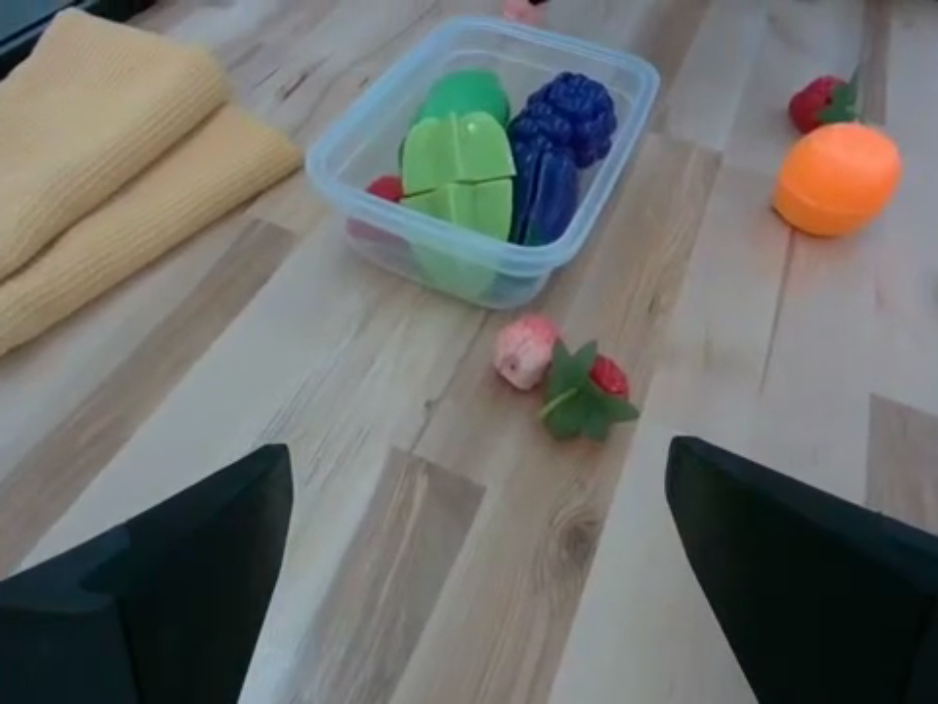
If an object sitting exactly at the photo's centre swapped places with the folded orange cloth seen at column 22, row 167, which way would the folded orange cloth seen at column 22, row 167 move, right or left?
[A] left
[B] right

[B]

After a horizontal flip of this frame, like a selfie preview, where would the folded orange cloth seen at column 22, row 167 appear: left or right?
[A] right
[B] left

[A]

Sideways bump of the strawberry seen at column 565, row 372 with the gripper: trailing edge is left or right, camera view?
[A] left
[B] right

[A]

